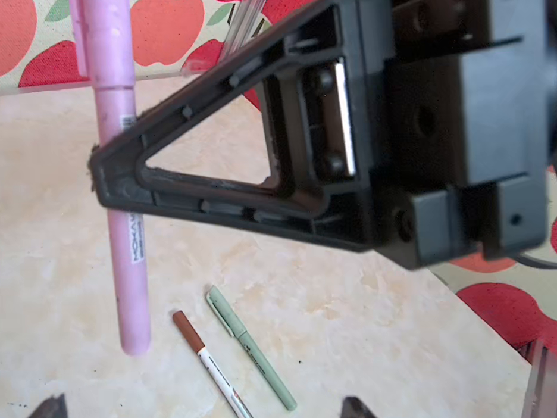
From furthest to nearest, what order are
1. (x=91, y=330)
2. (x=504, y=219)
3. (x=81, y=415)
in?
1. (x=91, y=330)
2. (x=81, y=415)
3. (x=504, y=219)

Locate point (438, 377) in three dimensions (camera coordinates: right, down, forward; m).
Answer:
(0.189, 0.193, 0.555)

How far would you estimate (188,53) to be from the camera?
30.74 inches

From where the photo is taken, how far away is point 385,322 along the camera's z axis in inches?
22.51

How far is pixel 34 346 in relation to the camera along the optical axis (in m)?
0.31

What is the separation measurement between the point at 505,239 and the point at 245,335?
35.7cm

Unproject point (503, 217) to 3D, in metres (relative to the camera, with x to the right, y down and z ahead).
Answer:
(0.049, 0.001, 0.101)

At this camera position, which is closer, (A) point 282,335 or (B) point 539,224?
(B) point 539,224

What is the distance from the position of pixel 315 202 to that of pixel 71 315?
323 mm

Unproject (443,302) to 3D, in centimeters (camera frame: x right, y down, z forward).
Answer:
(23.7, 13.0, 67.1)

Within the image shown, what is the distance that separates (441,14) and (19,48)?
590mm

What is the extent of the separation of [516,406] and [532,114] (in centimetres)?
60.7

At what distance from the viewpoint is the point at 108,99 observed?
0.11 meters

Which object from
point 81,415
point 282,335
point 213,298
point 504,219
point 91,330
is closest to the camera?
point 504,219

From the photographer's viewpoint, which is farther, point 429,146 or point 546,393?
point 546,393

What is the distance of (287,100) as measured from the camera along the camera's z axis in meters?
0.12

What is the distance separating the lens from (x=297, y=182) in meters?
0.12

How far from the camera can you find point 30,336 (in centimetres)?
31.6

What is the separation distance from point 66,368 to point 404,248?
31.9cm

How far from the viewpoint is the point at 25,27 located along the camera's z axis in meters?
0.48

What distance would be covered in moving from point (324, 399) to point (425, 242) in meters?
0.38

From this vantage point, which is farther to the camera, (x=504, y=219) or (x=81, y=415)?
(x=81, y=415)

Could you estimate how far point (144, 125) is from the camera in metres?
0.10
